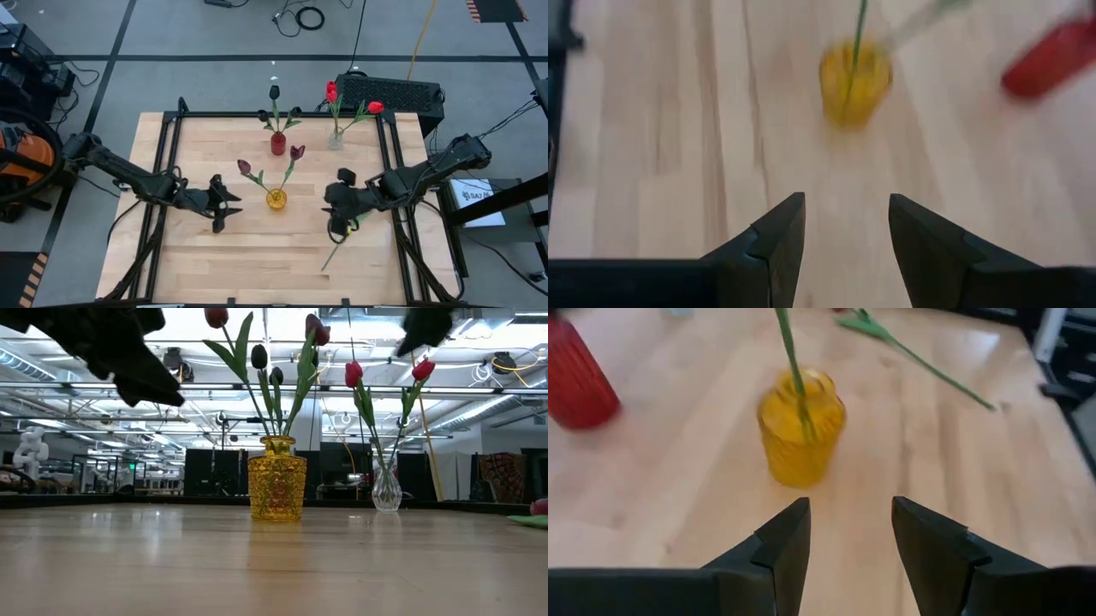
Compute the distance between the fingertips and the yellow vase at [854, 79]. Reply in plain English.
The gap from the gripper tips to the yellow vase at [854, 79] is around 16.2 cm.
